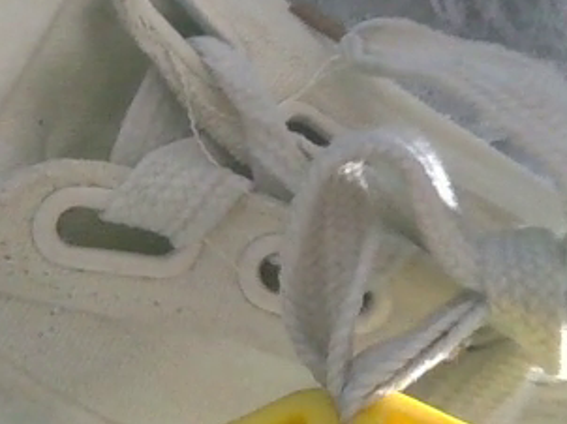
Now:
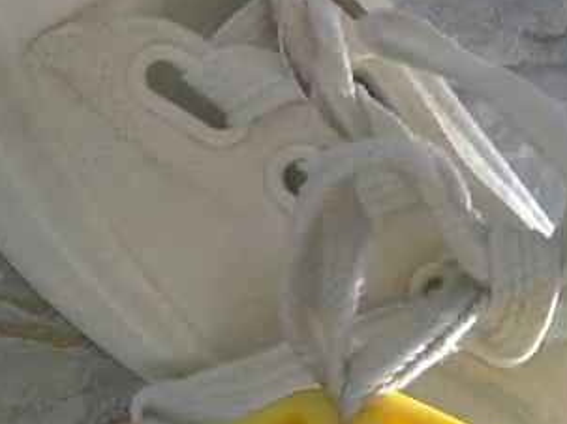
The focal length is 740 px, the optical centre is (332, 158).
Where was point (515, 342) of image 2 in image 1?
moved
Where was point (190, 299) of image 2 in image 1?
out of view
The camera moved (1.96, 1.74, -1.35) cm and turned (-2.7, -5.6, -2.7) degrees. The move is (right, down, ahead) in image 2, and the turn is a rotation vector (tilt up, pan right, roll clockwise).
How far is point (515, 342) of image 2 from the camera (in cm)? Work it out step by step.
Same point in image 1: it moved, so can't triangulate
Depth ≈ 10.6 cm
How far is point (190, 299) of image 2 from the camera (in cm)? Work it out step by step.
Same point in image 1: out of view, so can't triangulate
Depth ≈ 13.6 cm
